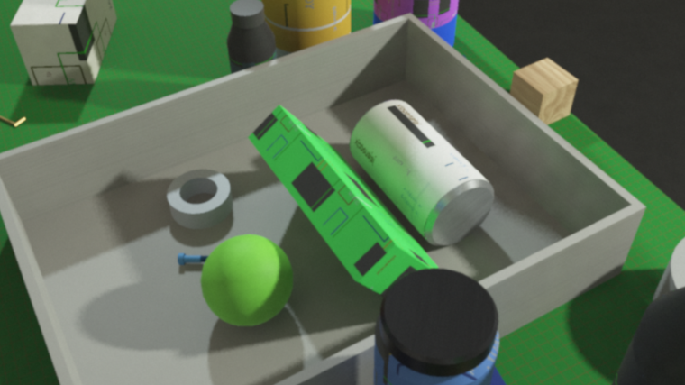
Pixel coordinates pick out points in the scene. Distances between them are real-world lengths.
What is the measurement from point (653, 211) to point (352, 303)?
0.271 m

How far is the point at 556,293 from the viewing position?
54.7 cm

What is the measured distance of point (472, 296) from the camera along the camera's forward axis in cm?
38.1

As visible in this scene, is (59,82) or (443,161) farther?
(59,82)

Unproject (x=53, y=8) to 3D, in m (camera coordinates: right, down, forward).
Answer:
(-0.287, -0.183, 0.740)

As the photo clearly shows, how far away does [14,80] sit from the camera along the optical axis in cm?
77.9

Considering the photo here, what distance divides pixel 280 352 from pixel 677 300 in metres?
0.272

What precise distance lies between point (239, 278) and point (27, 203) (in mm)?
227

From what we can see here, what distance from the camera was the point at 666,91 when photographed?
218.4cm

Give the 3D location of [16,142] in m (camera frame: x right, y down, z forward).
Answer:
(-0.310, -0.047, 0.709)

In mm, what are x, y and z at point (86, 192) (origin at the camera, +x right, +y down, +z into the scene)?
(-221, 0, 643)

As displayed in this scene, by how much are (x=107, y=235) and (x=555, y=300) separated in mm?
361

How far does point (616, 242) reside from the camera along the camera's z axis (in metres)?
0.545

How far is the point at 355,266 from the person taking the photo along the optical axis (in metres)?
0.493

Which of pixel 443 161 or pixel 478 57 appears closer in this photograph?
pixel 443 161

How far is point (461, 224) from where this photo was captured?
0.589 metres

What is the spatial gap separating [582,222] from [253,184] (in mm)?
278

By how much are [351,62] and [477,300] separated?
38.0 centimetres

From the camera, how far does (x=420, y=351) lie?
14.11 inches

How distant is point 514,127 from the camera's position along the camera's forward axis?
626 millimetres
